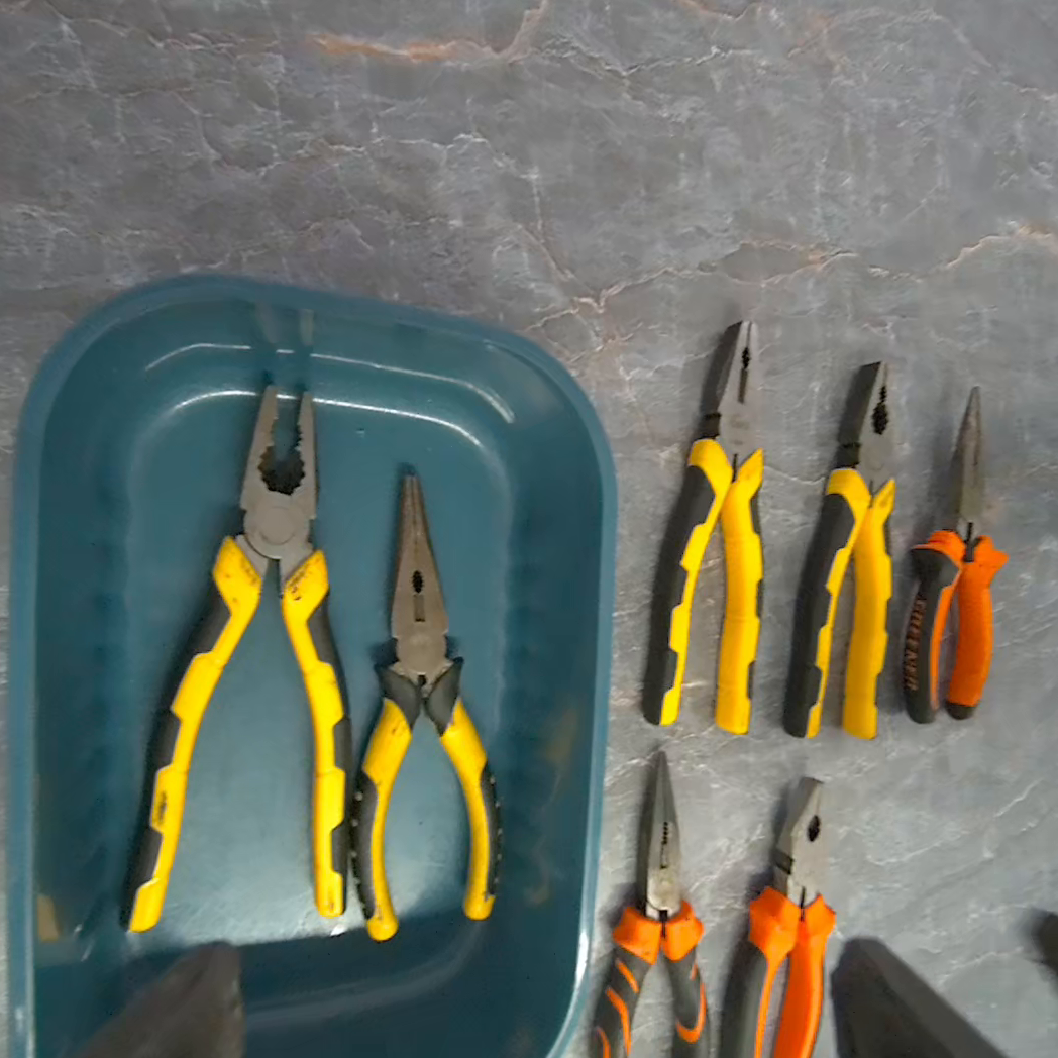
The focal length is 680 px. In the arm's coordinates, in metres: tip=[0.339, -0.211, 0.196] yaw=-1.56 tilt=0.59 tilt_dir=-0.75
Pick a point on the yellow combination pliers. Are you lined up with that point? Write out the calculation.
Yellow combination pliers: at (282, 480)
Going straight down, the gripper lands at: (334, 723)
Gap right in the picture ≈ -0.015 m
Gap up in the picture ≈ 0.080 m
Picture right, in the arm's axes = (cos(yaw), sin(yaw)) = (cos(-1.56), sin(-1.56)) = (0.011, -1.000)
Picture up, in the arm's axes = (-sin(yaw), cos(yaw)) = (1.000, 0.011)
Move = gap right * picture right + gap up * picture up = -0.015 * (0.011, -1.000) + 0.080 * (1.000, 0.011) = (0.080, 0.016) m
Goal = tip + move = (0.339, -0.211) + (0.080, 0.016) = (0.419, -0.195) m
Length of the move = sqrt(0.080^2 + 0.016^2) = 0.082 m
Lined up (within 0.02 m)? 0.082 >= 0.02, so no
